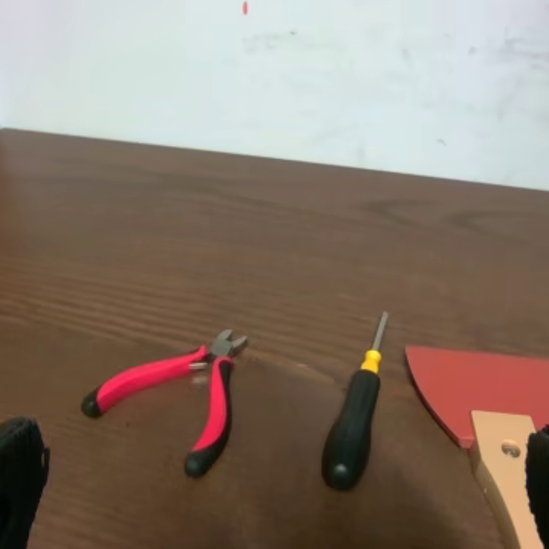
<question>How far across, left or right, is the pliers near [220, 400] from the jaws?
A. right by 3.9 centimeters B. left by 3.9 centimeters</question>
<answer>B.</answer>
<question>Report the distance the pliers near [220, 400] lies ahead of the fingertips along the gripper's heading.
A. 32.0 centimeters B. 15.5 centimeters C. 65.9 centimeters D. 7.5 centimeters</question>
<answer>B.</answer>
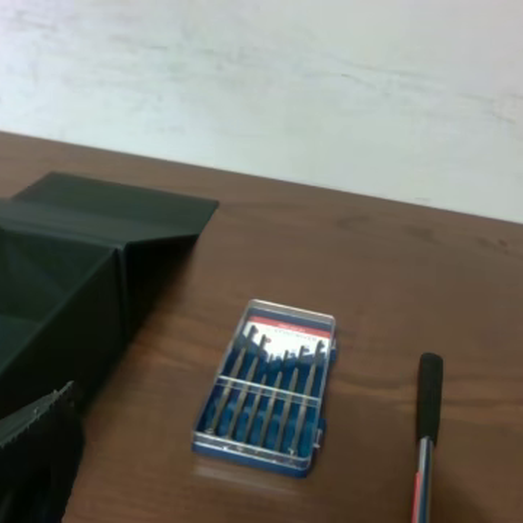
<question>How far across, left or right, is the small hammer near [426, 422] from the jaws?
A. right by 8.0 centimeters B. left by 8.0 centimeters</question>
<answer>A.</answer>
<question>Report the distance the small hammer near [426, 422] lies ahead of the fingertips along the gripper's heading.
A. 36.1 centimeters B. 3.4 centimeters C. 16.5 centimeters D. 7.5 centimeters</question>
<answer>C.</answer>
